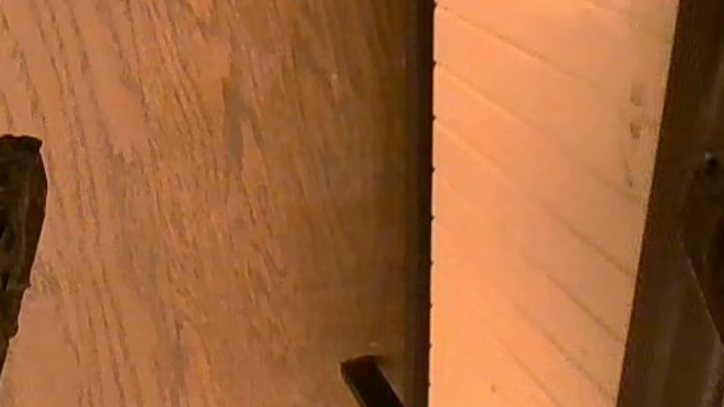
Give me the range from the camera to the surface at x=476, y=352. 33.0 centimetres
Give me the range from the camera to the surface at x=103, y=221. 41.1 centimetres
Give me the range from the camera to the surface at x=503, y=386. 31.3 centimetres
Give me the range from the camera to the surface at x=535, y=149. 25.9 centimetres
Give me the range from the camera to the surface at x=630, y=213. 21.8 centimetres
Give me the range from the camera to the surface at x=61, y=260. 41.0 centimetres
